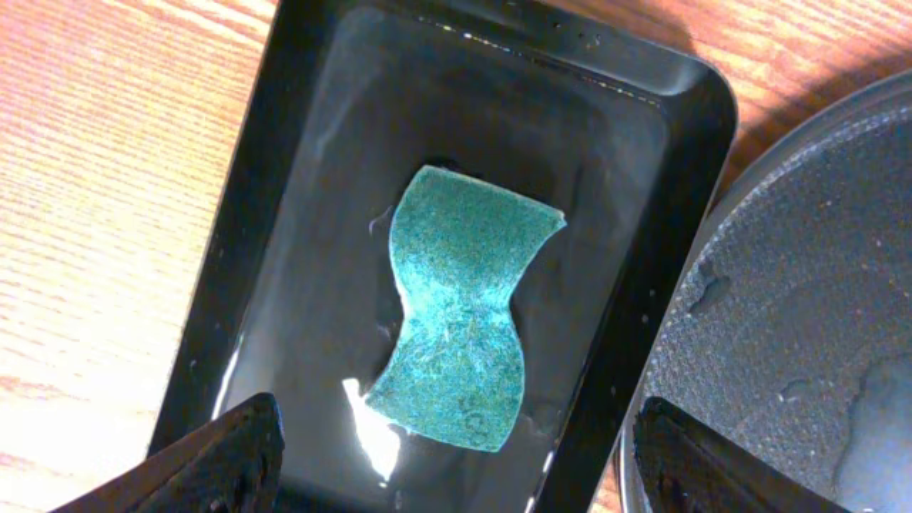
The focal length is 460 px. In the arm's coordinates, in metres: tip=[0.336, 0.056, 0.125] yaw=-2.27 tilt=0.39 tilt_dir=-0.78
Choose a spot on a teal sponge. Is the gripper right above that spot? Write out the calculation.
Teal sponge: at (459, 325)
Going straight down, the gripper lands at: (448, 316)
Offset right in the image ≈ 0.005 m
Offset up in the image ≈ -0.004 m
Image right, in the arm's axes = (cos(yaw), sin(yaw)) = (cos(-2.27), sin(-2.27)) = (-0.644, -0.765)
Image up, in the arm's axes = (-sin(yaw), cos(yaw)) = (0.765, -0.644)
Move = offset right · image right + offset up · image up = 0.005 · (-0.644, -0.765) + (-0.004) · (0.765, -0.644) = (-0.006, -0.001) m
New position = tip + move = (0.336, 0.056) + (-0.006, -0.001) = (0.330, 0.055) m
Length of the move = √((-0.006)² + (-0.001)²) = 0.006 m
Lined up (within 0.02 m)? 0.006 < 0.02, so yes
